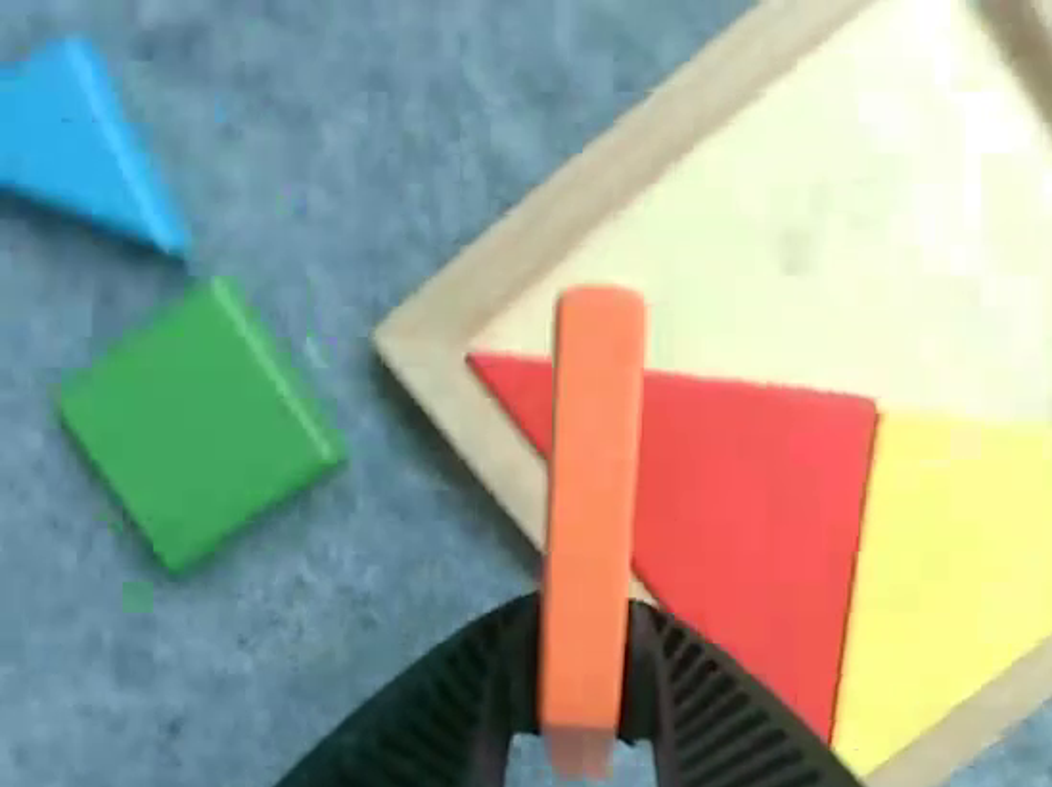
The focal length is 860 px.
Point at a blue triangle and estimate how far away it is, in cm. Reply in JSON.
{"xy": [87, 144], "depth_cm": 13.5}
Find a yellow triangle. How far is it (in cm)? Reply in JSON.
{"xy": [1014, 537], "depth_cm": 14.4}
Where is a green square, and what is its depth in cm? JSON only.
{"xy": [192, 420], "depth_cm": 14.2}
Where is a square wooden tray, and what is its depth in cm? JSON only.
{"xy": [432, 316], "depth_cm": 14.2}
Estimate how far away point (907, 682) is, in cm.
14.8
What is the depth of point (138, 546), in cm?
15.4
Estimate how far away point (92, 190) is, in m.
0.136
